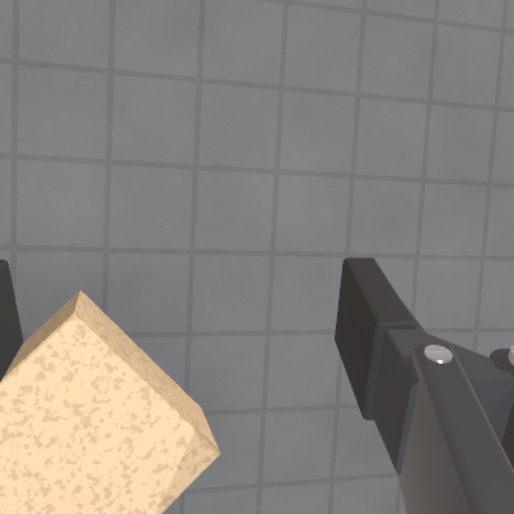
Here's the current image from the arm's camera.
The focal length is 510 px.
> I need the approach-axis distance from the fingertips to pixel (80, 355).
That'd be 2.3 centimeters.
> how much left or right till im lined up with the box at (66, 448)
I'd say 4.0 centimeters to the left.
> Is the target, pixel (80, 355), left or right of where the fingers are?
It's left for pixel (80, 355).
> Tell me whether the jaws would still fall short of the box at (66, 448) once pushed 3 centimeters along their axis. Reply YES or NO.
NO
